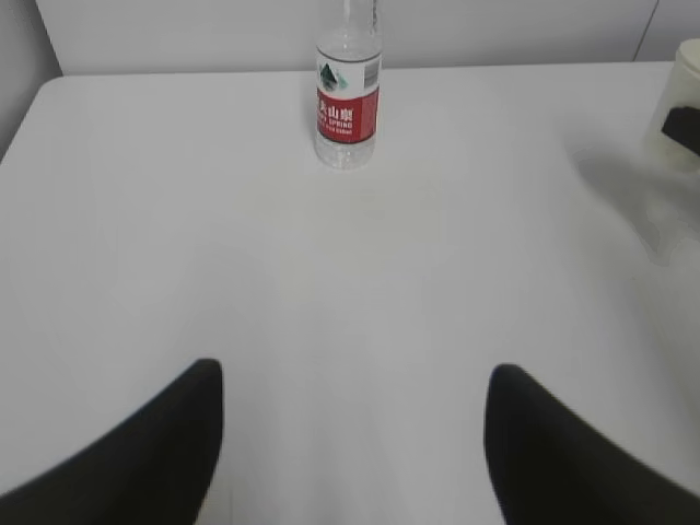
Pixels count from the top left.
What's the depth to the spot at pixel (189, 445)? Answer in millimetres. Approximately 98 millimetres.
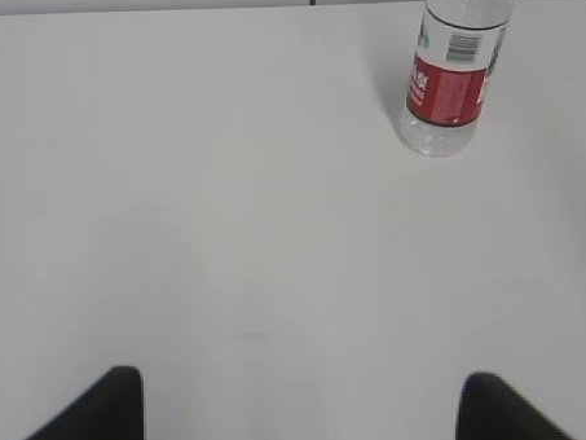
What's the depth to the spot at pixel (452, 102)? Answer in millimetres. Approximately 496 millimetres.
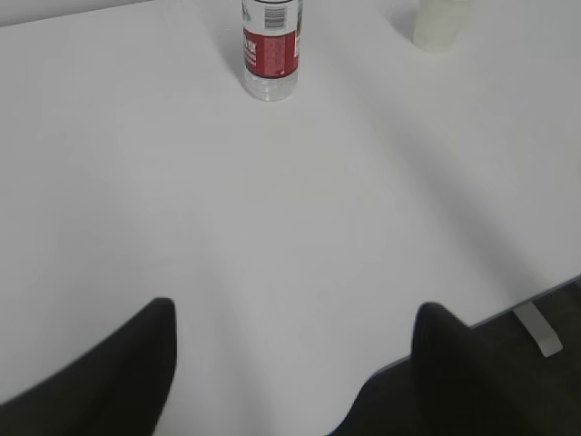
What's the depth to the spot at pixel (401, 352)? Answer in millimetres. Approximately 341 millimetres.
